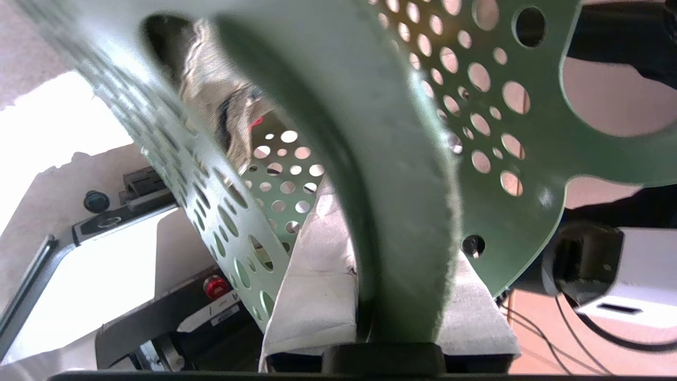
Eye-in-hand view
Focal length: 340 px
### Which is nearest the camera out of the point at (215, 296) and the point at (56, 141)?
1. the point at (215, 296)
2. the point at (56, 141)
1

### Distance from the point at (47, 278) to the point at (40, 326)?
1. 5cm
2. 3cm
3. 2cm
1

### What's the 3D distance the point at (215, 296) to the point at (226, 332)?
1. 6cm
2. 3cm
1

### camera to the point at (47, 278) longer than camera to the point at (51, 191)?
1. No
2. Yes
1

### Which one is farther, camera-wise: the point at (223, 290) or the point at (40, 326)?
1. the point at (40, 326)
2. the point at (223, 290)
2

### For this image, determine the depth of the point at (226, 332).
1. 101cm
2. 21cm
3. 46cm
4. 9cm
3

